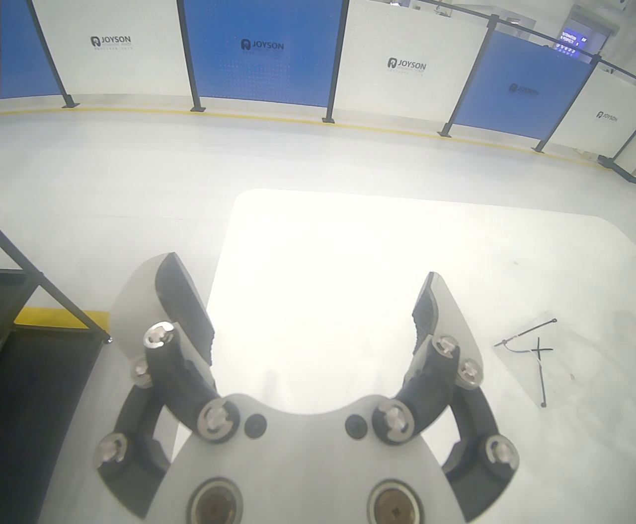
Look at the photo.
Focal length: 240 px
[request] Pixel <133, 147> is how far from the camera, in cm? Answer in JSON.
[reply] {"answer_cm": 192.9}
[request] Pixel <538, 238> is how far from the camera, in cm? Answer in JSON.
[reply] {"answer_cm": 48.4}
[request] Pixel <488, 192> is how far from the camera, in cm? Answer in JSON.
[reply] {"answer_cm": 206.1}
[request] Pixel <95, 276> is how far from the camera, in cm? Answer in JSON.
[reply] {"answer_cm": 113.8}
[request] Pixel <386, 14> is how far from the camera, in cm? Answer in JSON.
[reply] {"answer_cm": 200.6}
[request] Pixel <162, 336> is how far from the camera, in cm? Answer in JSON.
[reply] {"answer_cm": 7.1}
